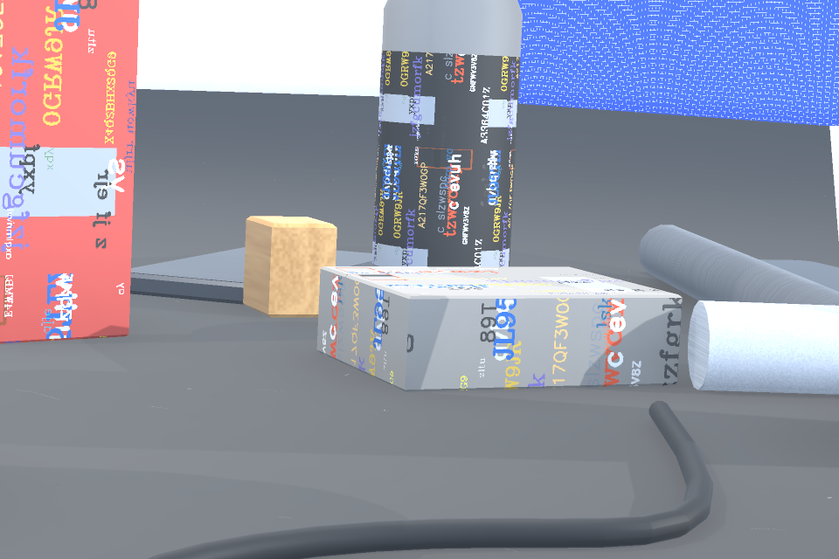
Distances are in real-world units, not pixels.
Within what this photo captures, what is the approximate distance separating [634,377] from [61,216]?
0.187 m

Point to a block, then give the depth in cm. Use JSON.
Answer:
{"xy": [286, 264], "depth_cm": 69.1}

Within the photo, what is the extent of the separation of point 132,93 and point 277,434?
18.0 cm

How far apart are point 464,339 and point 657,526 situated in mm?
176

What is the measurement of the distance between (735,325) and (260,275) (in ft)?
0.651

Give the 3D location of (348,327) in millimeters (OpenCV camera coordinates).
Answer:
(-22, 15, 592)

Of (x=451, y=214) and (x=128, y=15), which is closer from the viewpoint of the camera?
(x=128, y=15)

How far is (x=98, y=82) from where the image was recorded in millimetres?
613

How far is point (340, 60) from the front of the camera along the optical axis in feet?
14.828

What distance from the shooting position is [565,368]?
570 millimetres

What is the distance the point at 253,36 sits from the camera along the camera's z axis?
14.288 ft

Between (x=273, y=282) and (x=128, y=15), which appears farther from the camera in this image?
(x=273, y=282)

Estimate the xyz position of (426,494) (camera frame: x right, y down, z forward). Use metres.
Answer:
(0.001, 0.047, 0.423)

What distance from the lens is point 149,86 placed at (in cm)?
419.9

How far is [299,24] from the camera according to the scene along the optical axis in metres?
4.432

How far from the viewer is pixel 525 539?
0.378 m

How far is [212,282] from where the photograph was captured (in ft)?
2.387

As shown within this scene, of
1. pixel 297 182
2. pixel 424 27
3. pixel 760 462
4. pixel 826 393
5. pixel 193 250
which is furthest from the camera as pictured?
pixel 297 182
